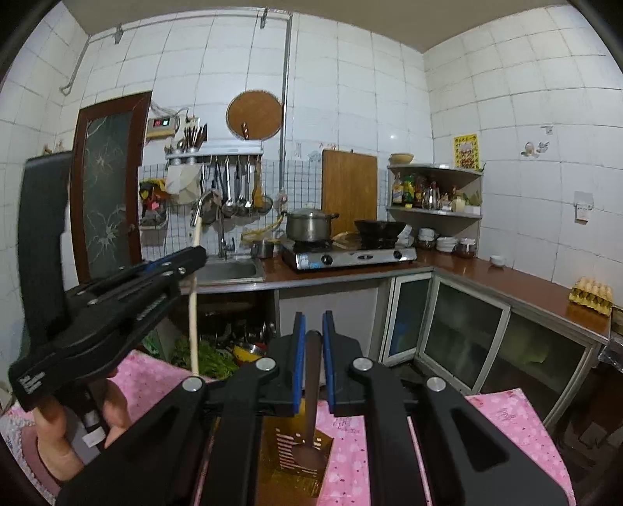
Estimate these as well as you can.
The estimated depth of the surface at (319,287) from the camera is 110.9 cm.
From the look of it, the surface at (181,322) is 112.4 cm from the camera.
The distance separating the surface at (233,113) and the surface at (181,322) is roughly 127.5 cm.
The range from the camera to the surface at (186,67) is 106.0 cm.
The straight-line distance between the surface at (107,216) and the surface at (319,287) is 143.2 cm.
The surface at (268,271) is at a depth of 112.4 cm.
Going straight from the surface at (268,271) to the surface at (186,67) covers 147.1 cm.
The surface at (107,216) is at a depth of 113.2 cm.
